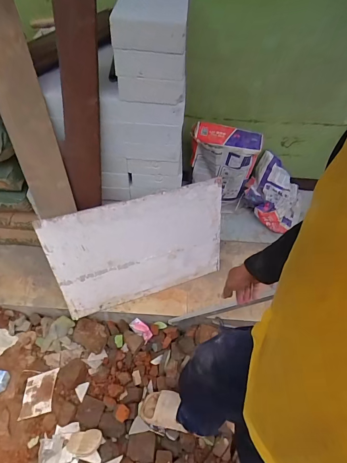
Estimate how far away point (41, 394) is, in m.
1.232
